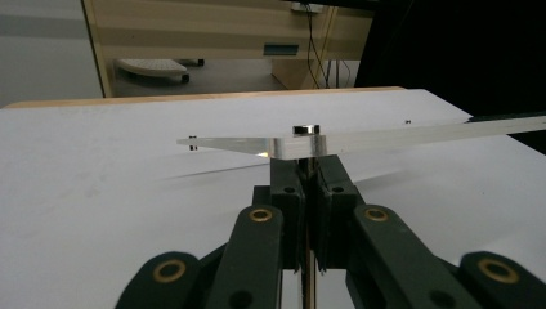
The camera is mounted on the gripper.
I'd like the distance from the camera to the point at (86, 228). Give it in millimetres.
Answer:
Roughly 239 millimetres from the viewpoint.
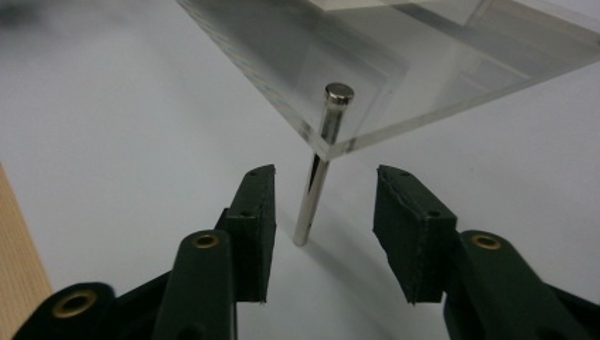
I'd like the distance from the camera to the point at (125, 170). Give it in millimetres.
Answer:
Roughly 165 millimetres from the viewpoint.
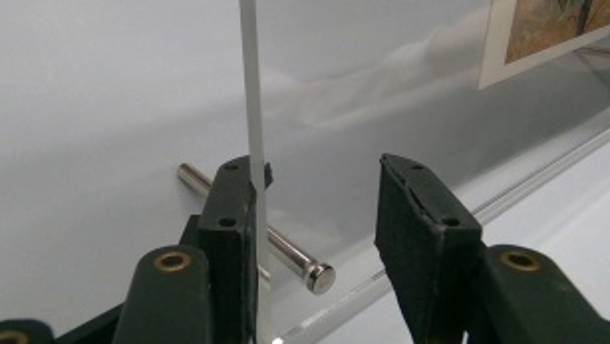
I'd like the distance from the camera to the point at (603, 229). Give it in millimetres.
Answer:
Roughly 210 millimetres from the viewpoint.
